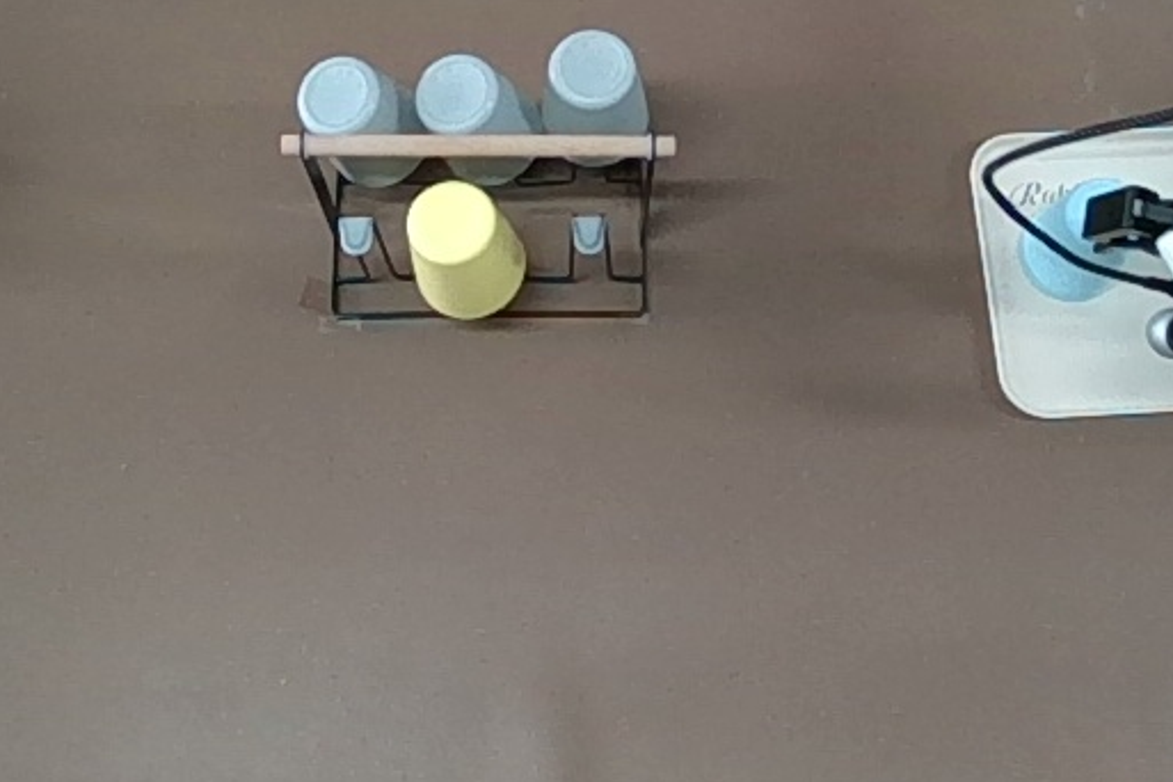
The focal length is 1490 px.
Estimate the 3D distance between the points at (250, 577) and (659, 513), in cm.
29.2
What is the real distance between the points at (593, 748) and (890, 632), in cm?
22.1
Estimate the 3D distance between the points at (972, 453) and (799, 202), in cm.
22.6
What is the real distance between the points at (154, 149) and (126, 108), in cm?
4.2
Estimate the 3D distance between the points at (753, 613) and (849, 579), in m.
0.073
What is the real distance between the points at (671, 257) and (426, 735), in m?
0.385
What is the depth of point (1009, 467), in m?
1.068
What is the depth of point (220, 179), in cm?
114.4
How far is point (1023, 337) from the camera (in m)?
1.097
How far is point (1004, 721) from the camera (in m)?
1.013
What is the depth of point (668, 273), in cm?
111.8
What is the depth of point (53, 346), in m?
1.101
